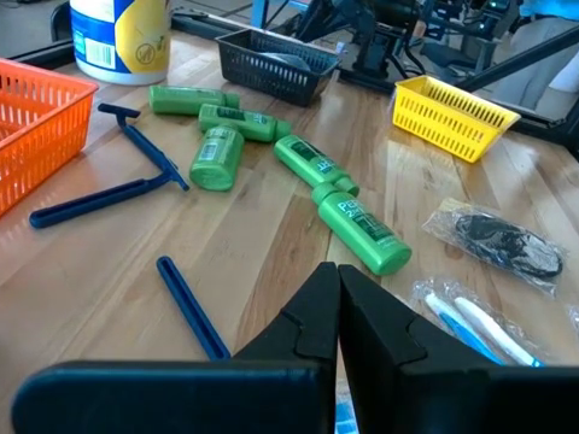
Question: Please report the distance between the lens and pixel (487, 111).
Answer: 57.7 centimeters.

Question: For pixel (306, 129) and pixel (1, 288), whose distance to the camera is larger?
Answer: Pixel (306, 129).

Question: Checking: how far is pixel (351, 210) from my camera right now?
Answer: 32.4 centimeters.

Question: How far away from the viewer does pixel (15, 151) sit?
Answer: 25.7 centimeters.

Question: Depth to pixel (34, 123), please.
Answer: 26.9 centimeters.

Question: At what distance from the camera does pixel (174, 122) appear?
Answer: 43.4 centimeters.

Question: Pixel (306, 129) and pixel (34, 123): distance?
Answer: 30.4 centimeters.

